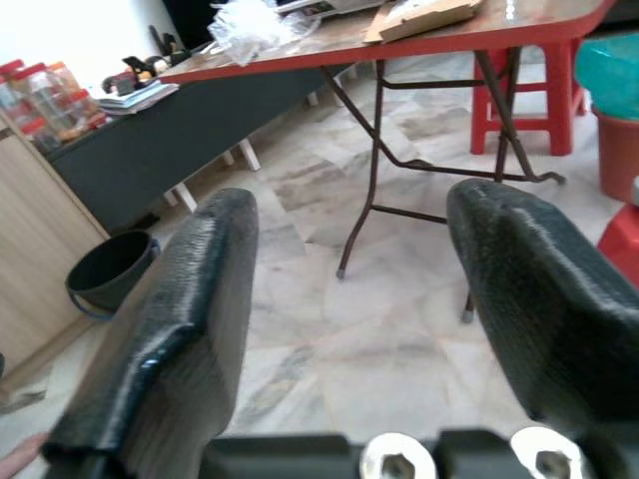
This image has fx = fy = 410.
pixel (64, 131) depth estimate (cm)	147.7
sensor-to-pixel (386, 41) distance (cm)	51.9
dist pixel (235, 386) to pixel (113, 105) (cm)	173.5
